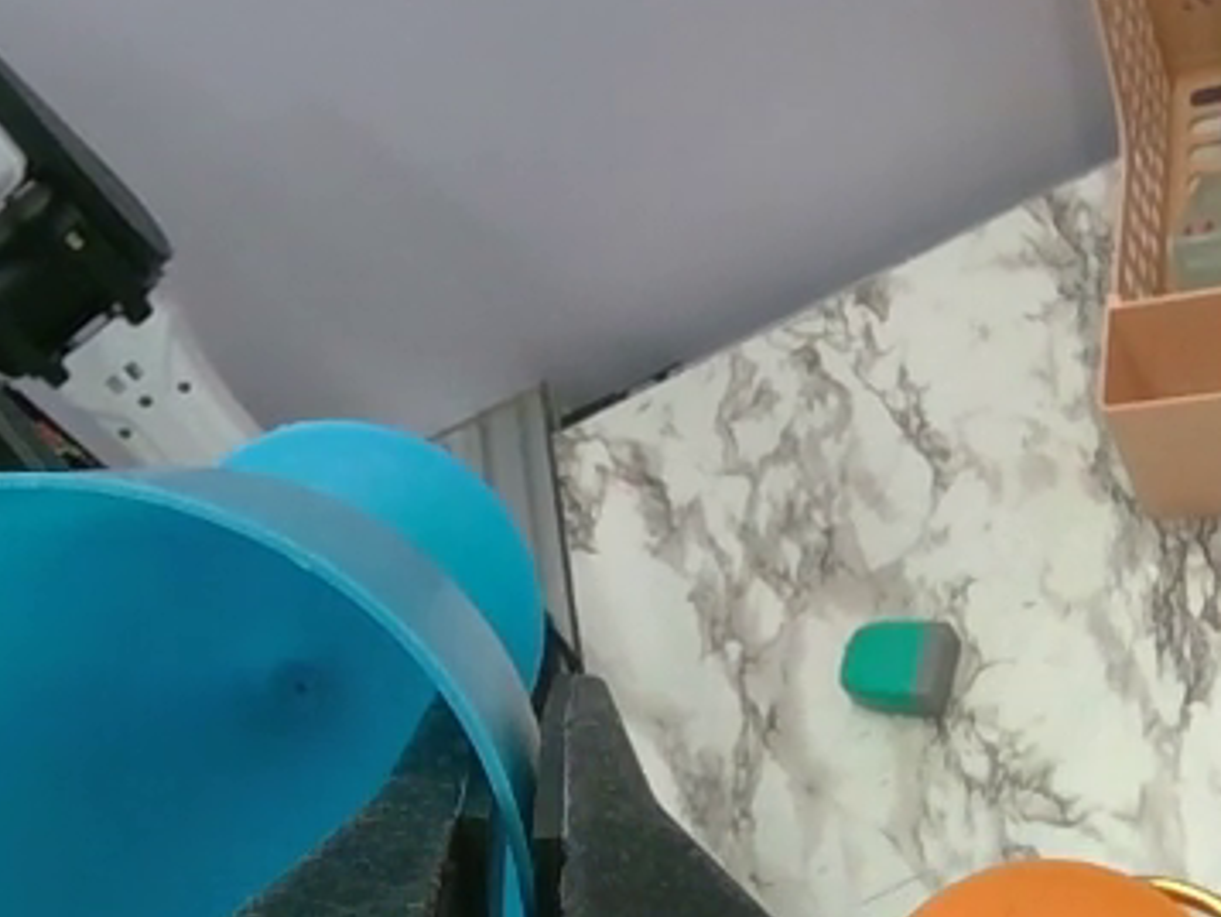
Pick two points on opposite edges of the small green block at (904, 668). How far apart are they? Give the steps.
Actual size ≈ 5.6 cm
Endpoints: (843, 668), (959, 668)
Size in the image = 959 - 843 = 116 px
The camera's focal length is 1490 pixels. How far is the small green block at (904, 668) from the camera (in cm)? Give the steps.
Distance from the camera = focal length × actual size / size in the image = 1490 × 5.6 / 116 = 71.9 cm
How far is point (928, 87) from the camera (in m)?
0.877
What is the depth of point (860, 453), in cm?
84.3
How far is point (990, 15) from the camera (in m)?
0.848
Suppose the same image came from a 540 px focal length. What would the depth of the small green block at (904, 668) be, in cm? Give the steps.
Distance from the camera = focal length × actual size / size in the image = 540 × 5.6 / 116 = 26.1 cm
